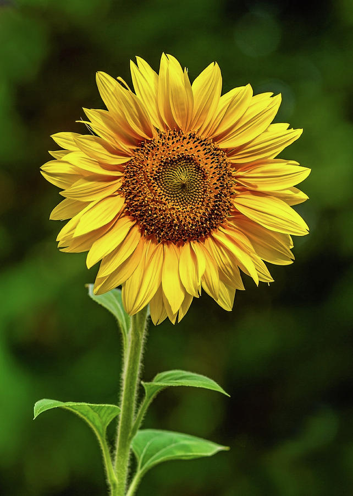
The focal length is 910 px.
Operator: Give the depth of the small leaf near stem at (173,382) relative to the camera.
A: 26 cm B: 49 cm
Robot: B
Operator: How far back from the lens is the sunflower head?
A: 51 cm B: 25 cm C: 13 cm D: 6 cm
Robot: A
Operator: Work out how far the surface at (225,131) is from the camera's viewpoint.
A: 92 cm B: 50 cm
Robot: B
Operator: Find the depth of the yellow petal at (165,94).
A: 493 cm B: 104 cm C: 227 cm D: 48 cm
Robot: D
Operator: Taking depth into account, what's the distance between the small leaf near stem at (173,382) and the sunflower head at (177,188)?
A: 11 cm B: 26 cm C: 41 cm D: 17 cm
Robot: A
Operator: What's the depth of the sunflower center disc in this frame?
A: 51 cm B: 29 cm
Robot: A
